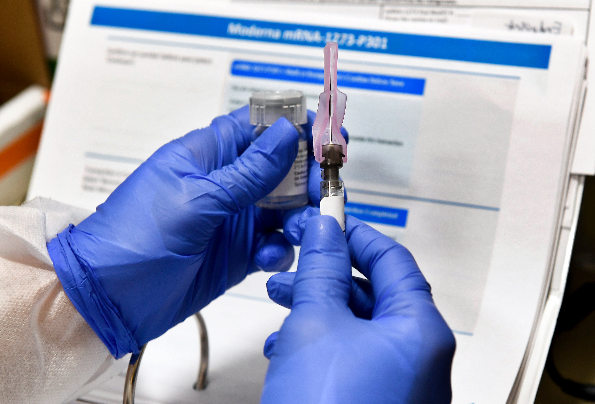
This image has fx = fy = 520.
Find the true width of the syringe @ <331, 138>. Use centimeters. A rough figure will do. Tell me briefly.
Best guess: 1cm.
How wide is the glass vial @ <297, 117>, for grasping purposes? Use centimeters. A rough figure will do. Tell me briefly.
Best guess: 2cm.
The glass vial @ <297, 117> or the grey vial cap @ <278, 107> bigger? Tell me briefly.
The glass vial, I'd say.
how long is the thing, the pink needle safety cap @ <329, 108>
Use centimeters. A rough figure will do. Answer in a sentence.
It measures roughly 4cm.
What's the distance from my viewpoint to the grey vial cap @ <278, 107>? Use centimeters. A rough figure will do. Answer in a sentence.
That's 20cm.
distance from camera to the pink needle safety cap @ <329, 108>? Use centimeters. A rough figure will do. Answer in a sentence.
The pink needle safety cap @ <329, 108> sits about 18cm away.
